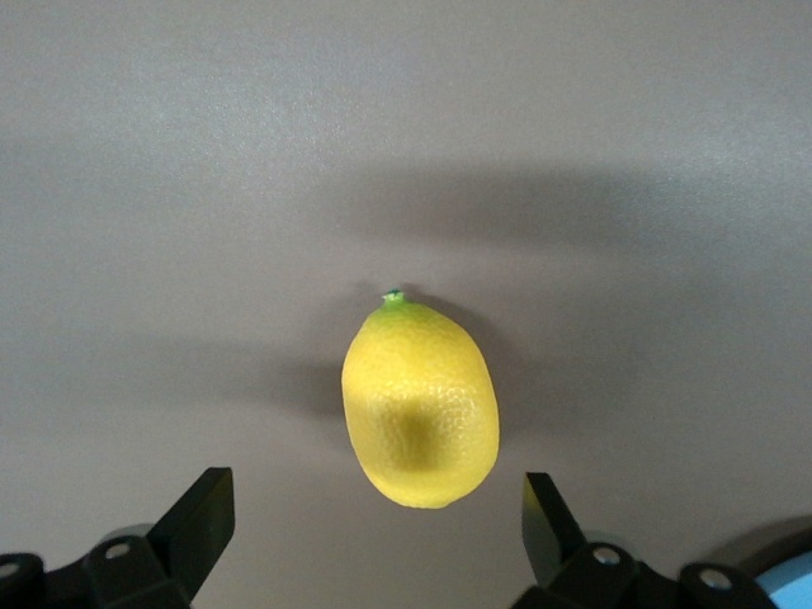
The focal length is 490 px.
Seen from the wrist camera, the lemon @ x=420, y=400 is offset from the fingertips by 1.4 cm to the right.
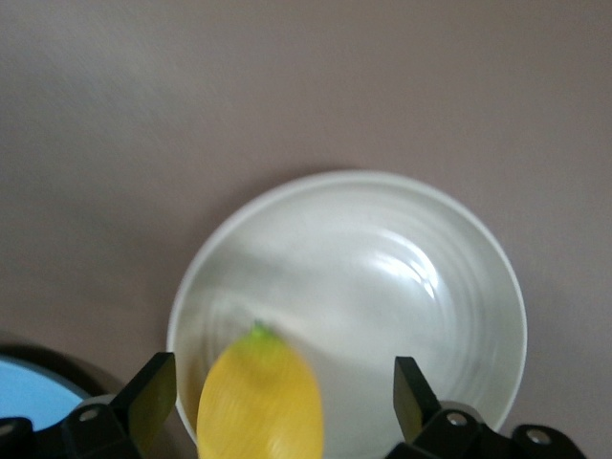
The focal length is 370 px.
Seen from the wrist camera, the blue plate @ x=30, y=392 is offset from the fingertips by 14.6 cm to the left.
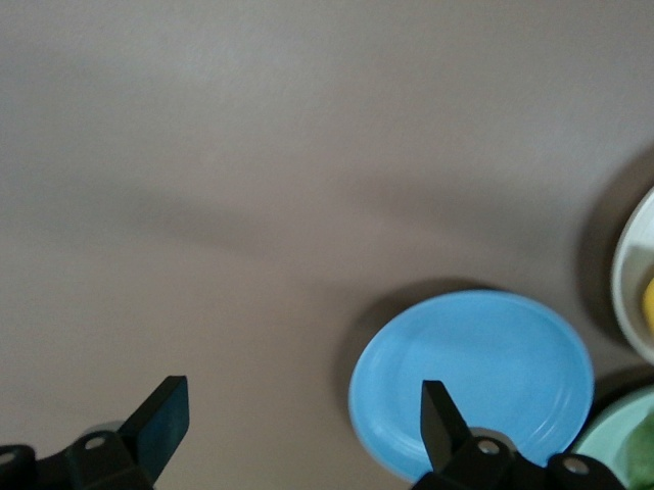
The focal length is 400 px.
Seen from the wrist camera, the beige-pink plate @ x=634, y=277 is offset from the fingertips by 24.5 cm to the right.
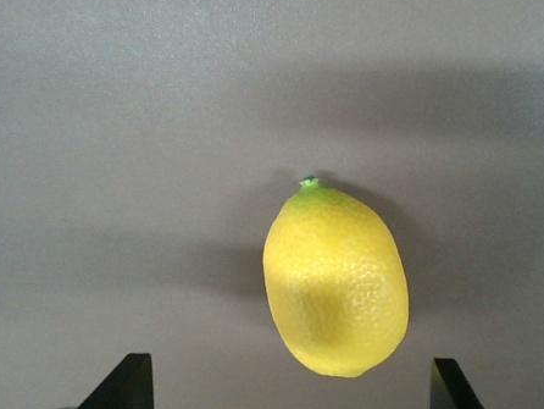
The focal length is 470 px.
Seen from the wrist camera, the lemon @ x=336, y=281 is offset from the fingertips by 1.6 cm to the right.
